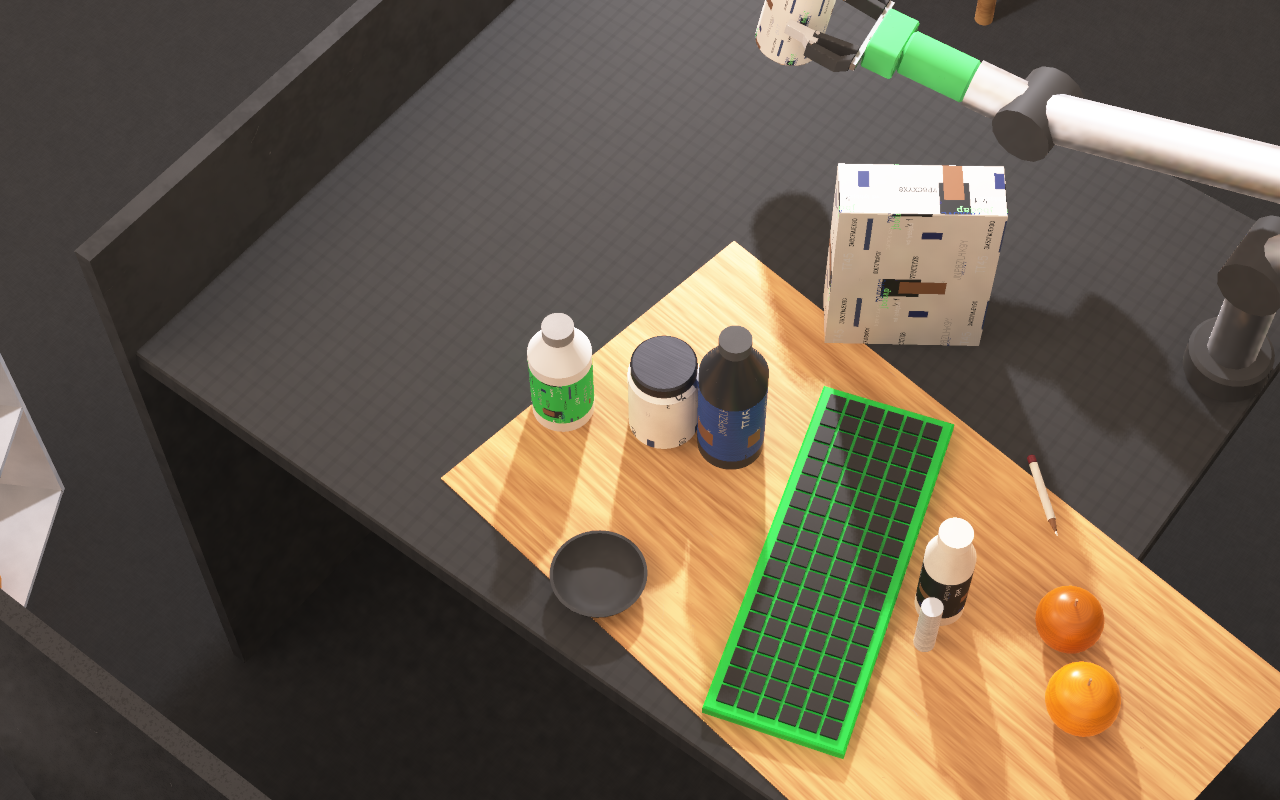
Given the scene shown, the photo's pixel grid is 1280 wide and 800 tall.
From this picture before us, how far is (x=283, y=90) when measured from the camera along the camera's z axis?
203.1cm

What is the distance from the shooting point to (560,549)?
6.263 ft

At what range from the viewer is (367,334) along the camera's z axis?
2068mm

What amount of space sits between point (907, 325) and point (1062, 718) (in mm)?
428

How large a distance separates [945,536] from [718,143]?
59.0 centimetres

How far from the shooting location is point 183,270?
6.734 ft

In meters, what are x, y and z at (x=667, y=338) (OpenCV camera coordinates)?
(0.025, -0.057, 1.935)

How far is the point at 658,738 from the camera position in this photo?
8.438ft

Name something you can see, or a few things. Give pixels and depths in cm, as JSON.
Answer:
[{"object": "box", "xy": [913, 253], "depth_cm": 192.8}, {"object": "cylinder", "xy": [928, 624], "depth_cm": 182.8}]

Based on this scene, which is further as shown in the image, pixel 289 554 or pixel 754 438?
pixel 289 554

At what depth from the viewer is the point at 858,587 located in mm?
1891

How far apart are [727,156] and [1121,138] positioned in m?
0.443

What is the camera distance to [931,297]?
6.513 ft

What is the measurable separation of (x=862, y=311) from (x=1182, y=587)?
88.6 cm

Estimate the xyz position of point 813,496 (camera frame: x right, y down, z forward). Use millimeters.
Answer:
(161, 90, 1946)

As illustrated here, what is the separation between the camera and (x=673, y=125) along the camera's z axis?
2.209m

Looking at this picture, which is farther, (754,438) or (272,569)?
(272,569)
